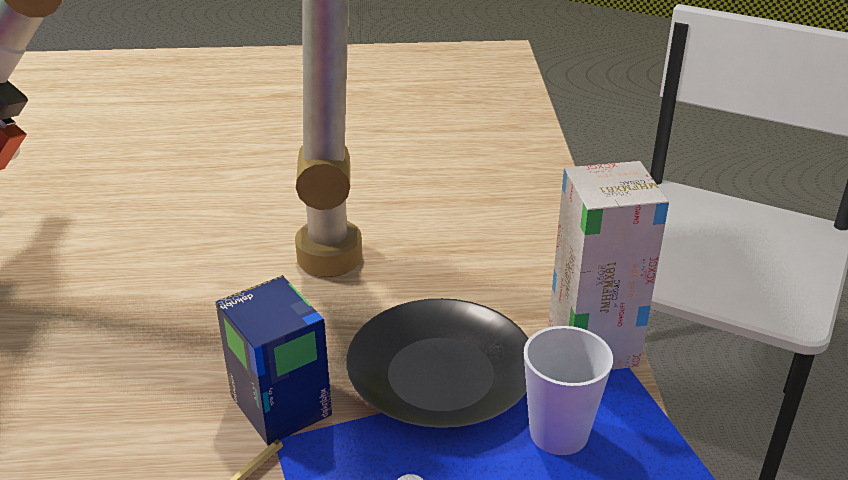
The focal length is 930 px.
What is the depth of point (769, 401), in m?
2.10
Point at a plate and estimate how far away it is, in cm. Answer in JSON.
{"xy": [439, 362], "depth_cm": 90.0}
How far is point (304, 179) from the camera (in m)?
0.95
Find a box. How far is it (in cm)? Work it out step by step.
Position in the image: (608, 255)
Edges: (555, 258), (656, 268)
Span in the image = √((656 - 555)² + (268 - 258)²) = 101 px
Real span ≈ 9.5 cm
Depth = focal length · real span / span in the image = 930 · 9.5 / 101 = 87.5 cm
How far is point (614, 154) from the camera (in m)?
3.03
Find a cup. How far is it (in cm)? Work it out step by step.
Position in the image: (561, 402)
Edges: (568, 326), (568, 454)
Span in the image = 454 - 326 = 128 px
Real span ≈ 11.1 cm
Depth = focal length · real span / span in the image = 930 · 11.1 / 128 = 80.6 cm
